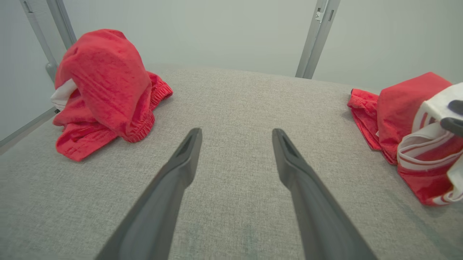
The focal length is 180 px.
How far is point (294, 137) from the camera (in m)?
0.25
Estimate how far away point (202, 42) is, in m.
0.70
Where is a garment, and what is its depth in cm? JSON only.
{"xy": [116, 92], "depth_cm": 18.7}
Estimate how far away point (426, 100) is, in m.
0.18
